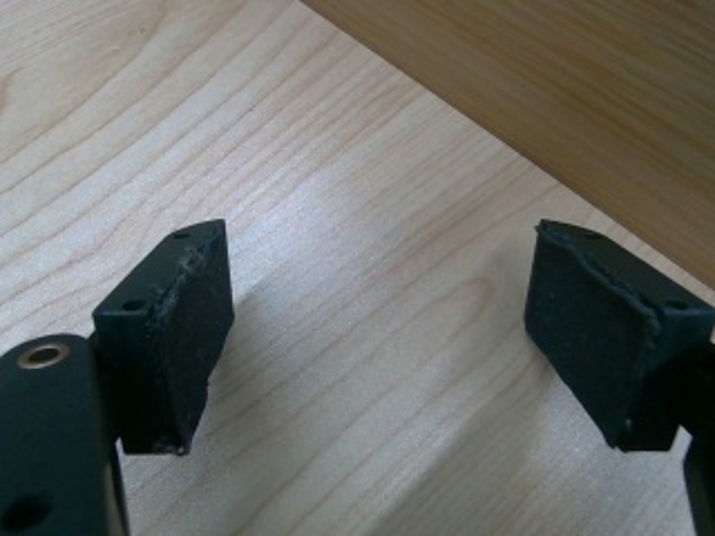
Query: Range to the spot at pixel [579, 50]? I need it in cm. Just the number.
Result: 9.5
Query: Which is further off, the spot at pixel [242, 72] or the spot at pixel [459, 490]?
Result: spot at pixel [242, 72]
Query: Please tell me the depth of the spot at pixel [363, 59] as seen from the camera. I need it in cm. Just the number.
Result: 13.7
Query: Which of the spot at pixel [110, 318] or the spot at pixel [548, 278] is the shorter distance from the camera?
Result: spot at pixel [110, 318]
Query: Would the spot at pixel [193, 316] be more than 10 cm from the camera in this shot? Answer yes or no.
Result: No.
